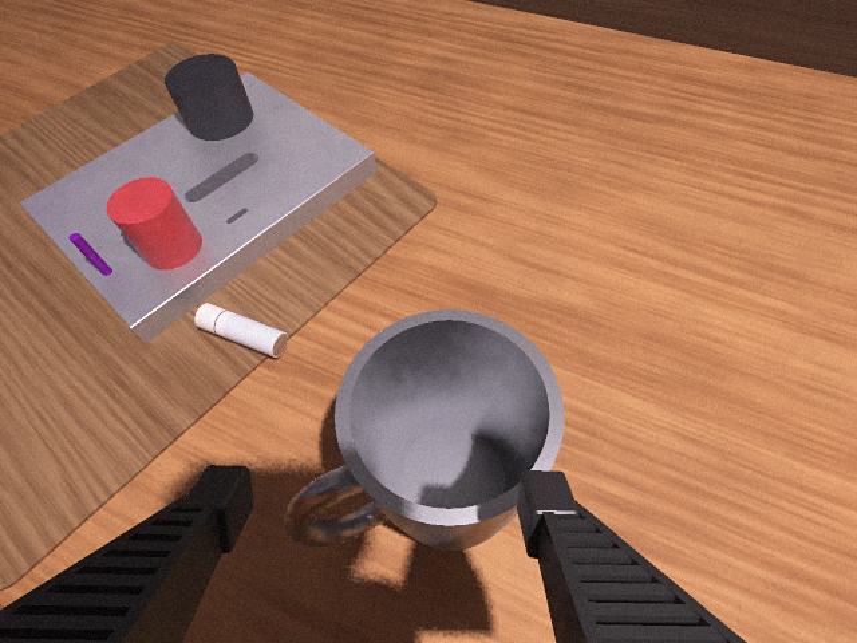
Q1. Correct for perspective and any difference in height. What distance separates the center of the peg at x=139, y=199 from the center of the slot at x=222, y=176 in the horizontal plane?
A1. Roughly 59 mm.

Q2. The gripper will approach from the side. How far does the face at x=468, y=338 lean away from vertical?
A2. Roughly 1 deg.

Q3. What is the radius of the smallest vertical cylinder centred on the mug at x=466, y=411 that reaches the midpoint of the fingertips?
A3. Roughly 35 mm.

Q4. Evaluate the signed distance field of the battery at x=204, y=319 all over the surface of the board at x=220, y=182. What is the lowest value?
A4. Roughly 13 mm.

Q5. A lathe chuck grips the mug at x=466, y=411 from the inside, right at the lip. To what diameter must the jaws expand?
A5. Roughly 62 mm.

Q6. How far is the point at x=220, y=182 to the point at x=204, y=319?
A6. Roughly 110 mm.

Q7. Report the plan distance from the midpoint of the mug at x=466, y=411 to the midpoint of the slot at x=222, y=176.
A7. Roughly 236 mm.

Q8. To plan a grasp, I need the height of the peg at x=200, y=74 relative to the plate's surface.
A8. Roughly 33 mm.

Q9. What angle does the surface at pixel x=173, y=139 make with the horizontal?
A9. Roughly 0 deg.

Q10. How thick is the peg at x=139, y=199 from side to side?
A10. Roughly 33 mm.

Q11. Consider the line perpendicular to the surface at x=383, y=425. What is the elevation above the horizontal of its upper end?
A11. Roughly 4 deg.

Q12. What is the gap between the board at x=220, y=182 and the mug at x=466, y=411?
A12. Roughly 143 mm.

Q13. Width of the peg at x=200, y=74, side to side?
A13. Roughly 46 mm.

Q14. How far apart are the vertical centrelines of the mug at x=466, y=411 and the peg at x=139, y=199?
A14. Roughly 206 mm.

